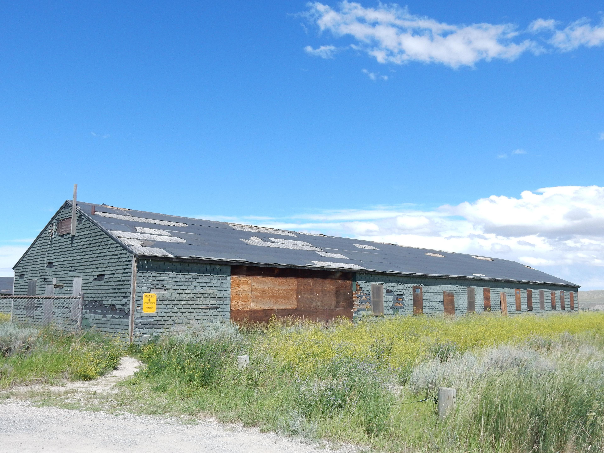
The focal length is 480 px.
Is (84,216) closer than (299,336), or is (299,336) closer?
(299,336)

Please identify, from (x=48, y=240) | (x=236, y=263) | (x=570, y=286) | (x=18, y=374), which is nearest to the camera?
(x=18, y=374)

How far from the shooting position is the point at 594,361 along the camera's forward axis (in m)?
9.36

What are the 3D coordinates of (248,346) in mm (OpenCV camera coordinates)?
(-1251, 2825, 11336)

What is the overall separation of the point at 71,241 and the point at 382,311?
14.4m

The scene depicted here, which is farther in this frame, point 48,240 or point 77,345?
point 48,240

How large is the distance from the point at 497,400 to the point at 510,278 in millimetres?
28274

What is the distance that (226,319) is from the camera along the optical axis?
17703 mm

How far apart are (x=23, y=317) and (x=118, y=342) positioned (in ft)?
32.2

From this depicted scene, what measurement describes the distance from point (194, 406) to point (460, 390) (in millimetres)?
4192

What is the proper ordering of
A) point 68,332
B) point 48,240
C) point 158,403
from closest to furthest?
1. point 158,403
2. point 68,332
3. point 48,240

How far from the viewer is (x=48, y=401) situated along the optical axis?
8461mm

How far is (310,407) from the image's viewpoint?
736 centimetres

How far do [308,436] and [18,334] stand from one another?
8645 mm

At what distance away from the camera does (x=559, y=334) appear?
50.9ft

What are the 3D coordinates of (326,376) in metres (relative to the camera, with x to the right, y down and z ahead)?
(0.45, 2.79, 8.98)

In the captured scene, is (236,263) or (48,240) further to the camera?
(48,240)

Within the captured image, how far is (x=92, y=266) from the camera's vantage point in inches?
731

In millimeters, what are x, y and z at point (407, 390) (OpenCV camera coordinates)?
(1841, 2848, 8398)

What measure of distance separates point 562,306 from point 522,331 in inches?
1031

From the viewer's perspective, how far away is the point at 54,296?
739 inches

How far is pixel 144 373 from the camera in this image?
33.5 feet

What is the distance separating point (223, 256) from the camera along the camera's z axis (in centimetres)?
1808
